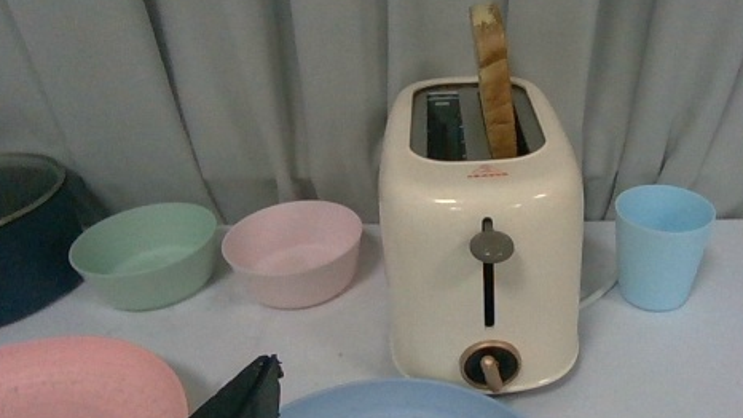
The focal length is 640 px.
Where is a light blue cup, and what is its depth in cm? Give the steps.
Pixel: (649, 281)
Endpoints: (665, 185), (665, 310)
Size in pixels = 310 − 185 = 125 px
Actual size ≈ 10.1 cm
Distance = focal length × actual size ÷ size in pixels = 640 × 10.1 ÷ 125 = 51.7 cm
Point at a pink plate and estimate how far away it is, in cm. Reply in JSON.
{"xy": [55, 415], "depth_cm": 42.4}
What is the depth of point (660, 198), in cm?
52.2
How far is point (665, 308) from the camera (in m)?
0.51
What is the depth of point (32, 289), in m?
0.53
